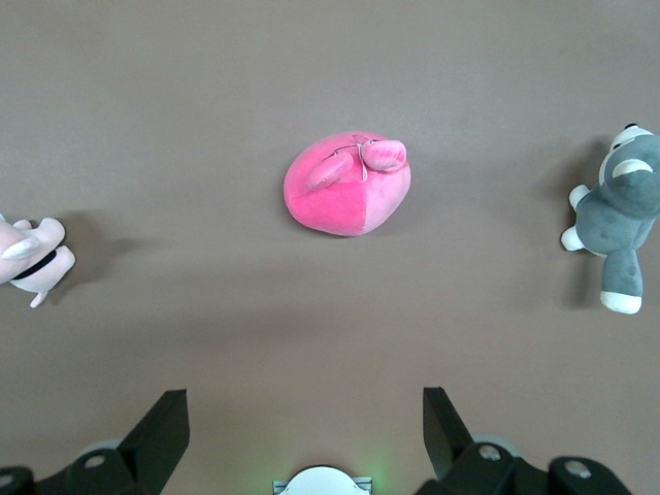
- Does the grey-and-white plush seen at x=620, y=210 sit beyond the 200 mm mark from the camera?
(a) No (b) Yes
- b
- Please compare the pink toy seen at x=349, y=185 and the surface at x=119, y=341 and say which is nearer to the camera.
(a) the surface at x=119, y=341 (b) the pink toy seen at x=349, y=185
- b
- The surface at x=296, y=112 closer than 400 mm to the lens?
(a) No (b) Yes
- a
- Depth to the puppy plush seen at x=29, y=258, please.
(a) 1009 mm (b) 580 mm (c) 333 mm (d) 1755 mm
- b
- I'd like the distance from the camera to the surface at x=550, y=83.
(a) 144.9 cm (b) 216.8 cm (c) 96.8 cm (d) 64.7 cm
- d
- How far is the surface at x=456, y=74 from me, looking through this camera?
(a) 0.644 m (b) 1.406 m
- a
